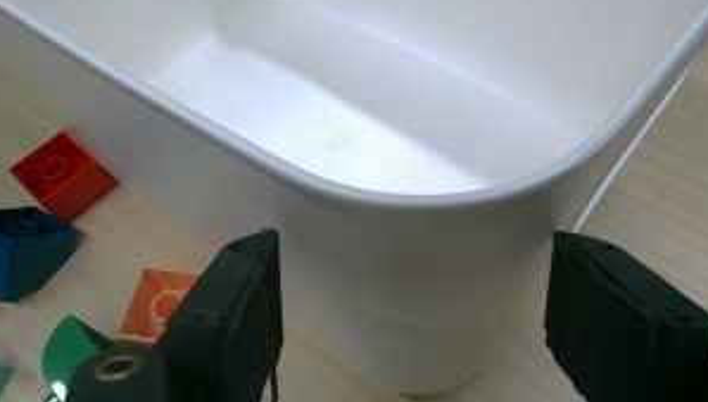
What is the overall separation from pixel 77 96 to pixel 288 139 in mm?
132

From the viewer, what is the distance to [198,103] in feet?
0.960

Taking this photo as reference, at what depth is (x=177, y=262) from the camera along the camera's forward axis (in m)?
0.243

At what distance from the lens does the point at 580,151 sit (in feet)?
0.243

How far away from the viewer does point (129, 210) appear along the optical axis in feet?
0.864

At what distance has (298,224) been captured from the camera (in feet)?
0.293

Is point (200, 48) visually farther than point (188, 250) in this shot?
Yes

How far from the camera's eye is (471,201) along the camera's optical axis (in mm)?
68

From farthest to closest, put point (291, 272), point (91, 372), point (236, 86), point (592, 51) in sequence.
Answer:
point (236, 86) → point (592, 51) → point (291, 272) → point (91, 372)

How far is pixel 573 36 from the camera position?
0.233 metres

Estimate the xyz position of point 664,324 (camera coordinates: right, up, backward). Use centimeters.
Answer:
(4.1, -1.6, -6.6)

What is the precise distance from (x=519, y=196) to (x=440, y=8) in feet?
0.750

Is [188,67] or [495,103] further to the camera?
[188,67]

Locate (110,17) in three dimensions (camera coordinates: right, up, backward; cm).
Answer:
(-12.4, 9.3, -27.2)

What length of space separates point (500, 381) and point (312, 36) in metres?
0.220

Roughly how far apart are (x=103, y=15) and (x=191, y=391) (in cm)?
25.5

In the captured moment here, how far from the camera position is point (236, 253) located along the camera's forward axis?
0.294 feet

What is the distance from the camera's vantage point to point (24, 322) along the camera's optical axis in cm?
23.4

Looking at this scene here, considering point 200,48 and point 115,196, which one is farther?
point 200,48

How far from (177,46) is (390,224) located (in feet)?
0.896

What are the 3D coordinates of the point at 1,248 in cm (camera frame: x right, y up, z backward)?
(-15.2, -2.1, -22.5)

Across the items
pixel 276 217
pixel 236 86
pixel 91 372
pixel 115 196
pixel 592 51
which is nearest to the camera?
pixel 91 372

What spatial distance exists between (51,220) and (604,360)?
0.842ft
